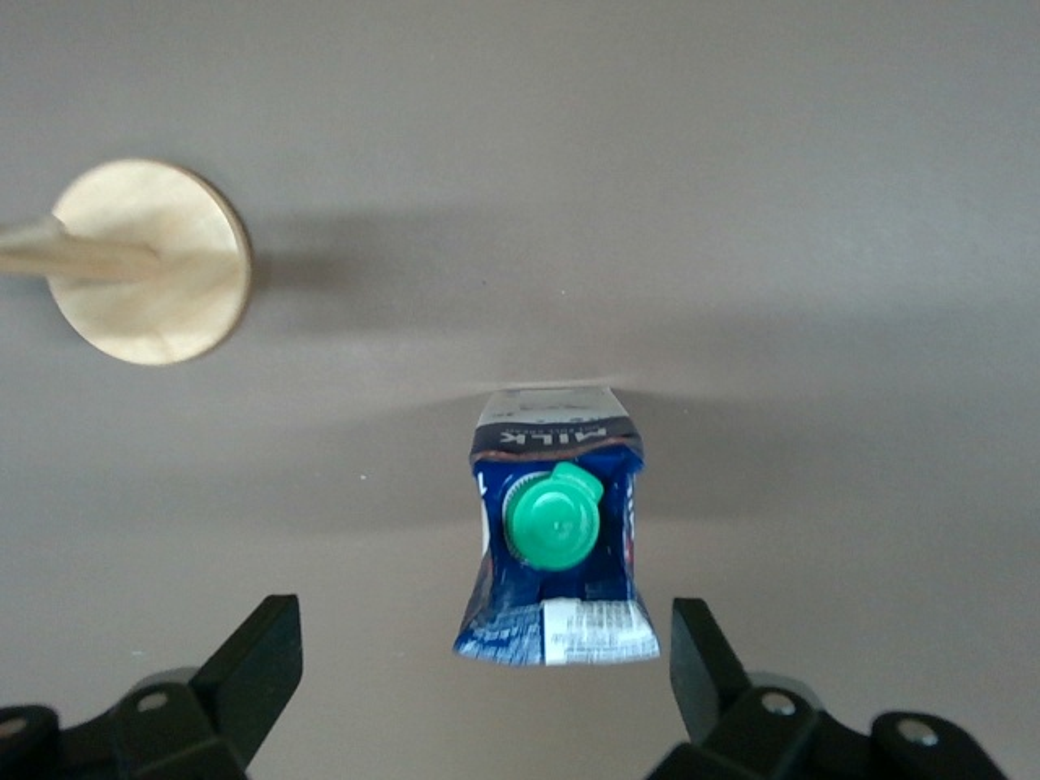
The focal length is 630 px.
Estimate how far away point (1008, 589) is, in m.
0.412
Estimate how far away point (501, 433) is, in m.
0.245
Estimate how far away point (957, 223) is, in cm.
37.8
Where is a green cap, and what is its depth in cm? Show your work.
Location: (550, 511)
Endpoints: (545, 569), (558, 463)
Span in the image = √((558 − 545)² + (569 − 463)²) = 107 px
Physical span ≈ 3.5 cm
Distance from the camera = focal length × physical span / span in the image = 630 × 3.5 / 107 = 20.6 cm
